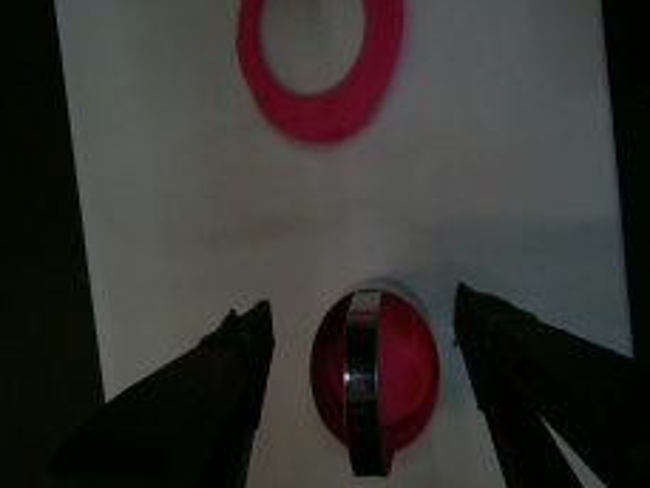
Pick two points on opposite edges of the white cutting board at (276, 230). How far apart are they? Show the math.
True size ≈ 26.1 cm
Opposite edges: (88, 247), (617, 202)
Apparent size = √((617 − 88)² + (247 − 202)²) = 531 px
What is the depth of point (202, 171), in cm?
22.4
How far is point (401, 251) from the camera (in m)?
0.209
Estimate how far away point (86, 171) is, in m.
0.236
